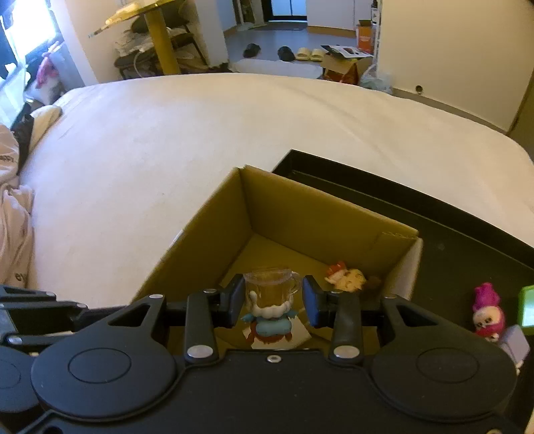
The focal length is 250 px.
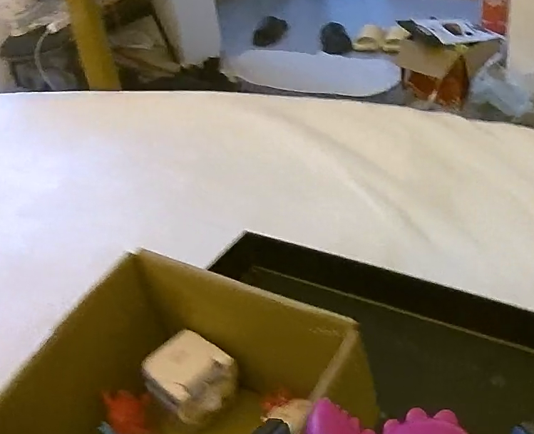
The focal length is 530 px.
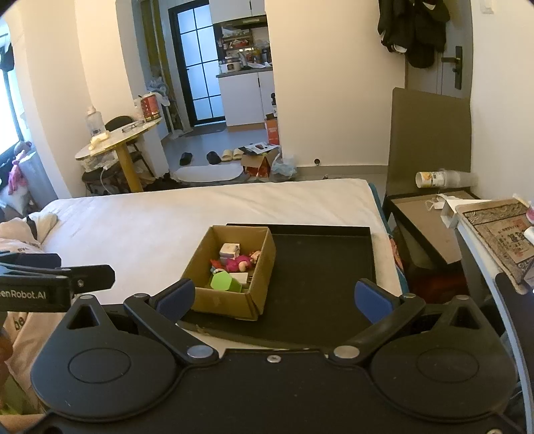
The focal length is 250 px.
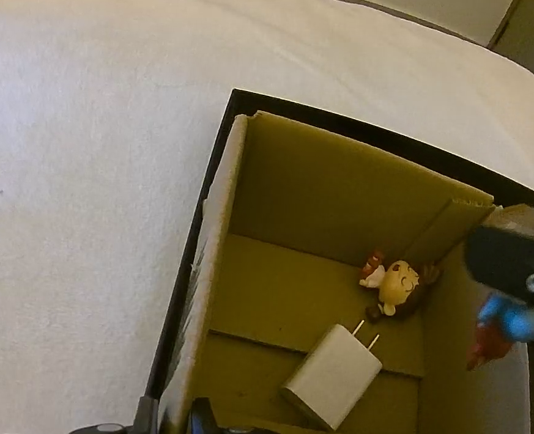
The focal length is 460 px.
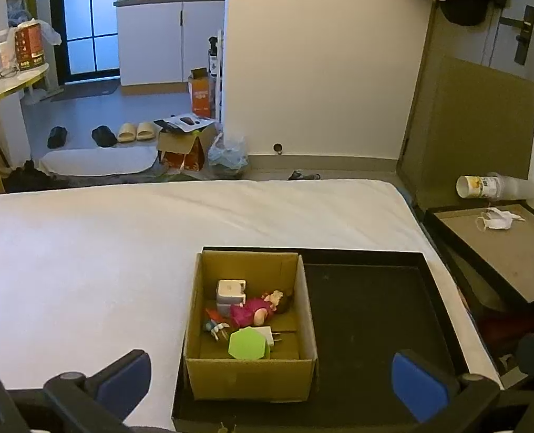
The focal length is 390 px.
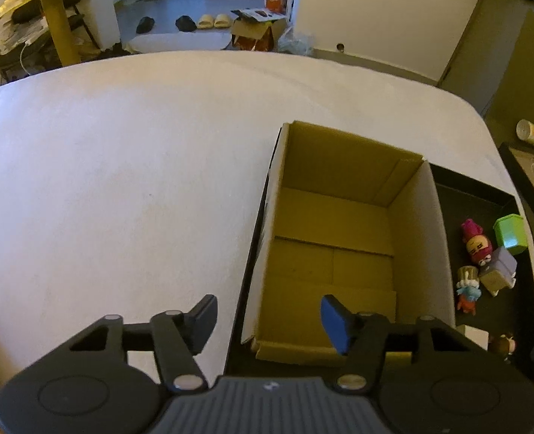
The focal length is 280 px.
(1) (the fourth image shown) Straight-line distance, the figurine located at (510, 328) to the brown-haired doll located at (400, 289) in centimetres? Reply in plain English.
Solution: approx 12.6 cm
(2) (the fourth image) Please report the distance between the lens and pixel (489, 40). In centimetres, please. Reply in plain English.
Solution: Depth: 150.7 cm.
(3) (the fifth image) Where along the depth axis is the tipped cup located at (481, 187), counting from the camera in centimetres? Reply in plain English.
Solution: The depth is 93.7 cm.
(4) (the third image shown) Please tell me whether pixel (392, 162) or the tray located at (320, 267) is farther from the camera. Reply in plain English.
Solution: Pixel (392, 162) lies farther out.
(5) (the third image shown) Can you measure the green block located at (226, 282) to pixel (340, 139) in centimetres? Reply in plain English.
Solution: Roughly 153.3 cm.
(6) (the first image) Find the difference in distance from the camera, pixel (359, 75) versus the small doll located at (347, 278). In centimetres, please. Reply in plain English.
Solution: Approximately 95.4 cm.
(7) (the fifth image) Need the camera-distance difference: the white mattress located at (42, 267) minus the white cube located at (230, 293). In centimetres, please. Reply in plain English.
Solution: 9.5 cm, approximately.
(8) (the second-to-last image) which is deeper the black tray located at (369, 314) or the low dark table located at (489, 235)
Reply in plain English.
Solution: The low dark table lies farther out.
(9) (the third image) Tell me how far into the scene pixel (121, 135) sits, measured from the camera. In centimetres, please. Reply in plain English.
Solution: That's 105.6 cm.
